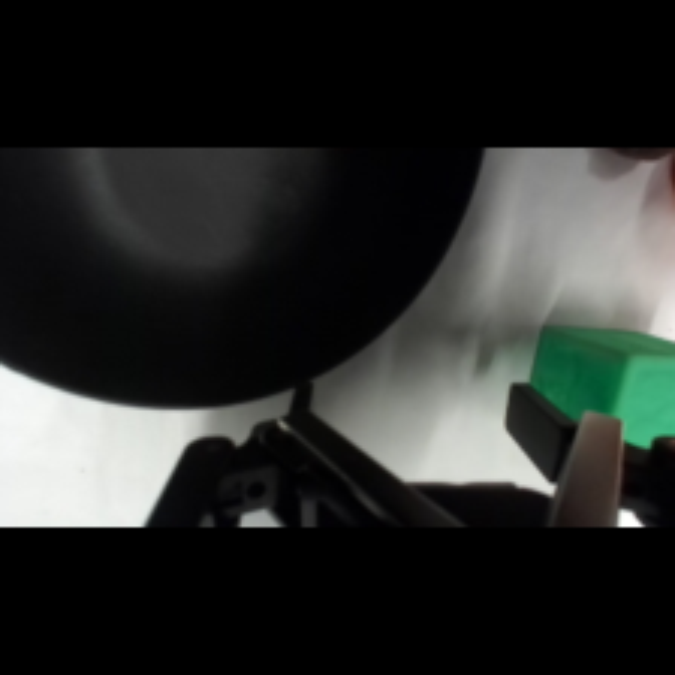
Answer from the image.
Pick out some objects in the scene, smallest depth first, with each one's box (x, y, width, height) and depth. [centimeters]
1. green block: [530, 328, 145, 121], 14.2 cm
2. black pan: [0, 148, 482, 259], 15.3 cm

